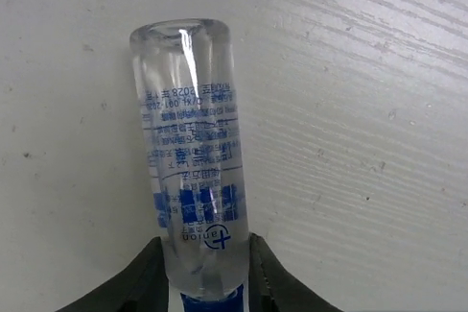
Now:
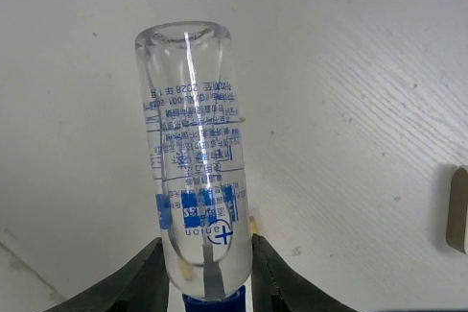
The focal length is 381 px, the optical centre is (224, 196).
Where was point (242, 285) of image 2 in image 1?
moved
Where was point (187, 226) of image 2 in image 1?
moved
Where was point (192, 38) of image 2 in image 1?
moved
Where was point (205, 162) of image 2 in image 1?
moved
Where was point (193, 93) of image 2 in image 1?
moved
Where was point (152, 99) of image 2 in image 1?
moved
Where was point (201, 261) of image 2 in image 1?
moved
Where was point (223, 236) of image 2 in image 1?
moved
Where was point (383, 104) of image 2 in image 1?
[434, 114]
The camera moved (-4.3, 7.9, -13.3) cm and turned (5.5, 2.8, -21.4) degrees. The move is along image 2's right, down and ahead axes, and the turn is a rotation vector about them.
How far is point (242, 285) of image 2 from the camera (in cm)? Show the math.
In image 1: it moved, so can't triangulate
Depth ≈ 13.7 cm
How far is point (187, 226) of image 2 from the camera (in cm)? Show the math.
In image 1: it moved, so can't triangulate
Depth ≈ 12.4 cm
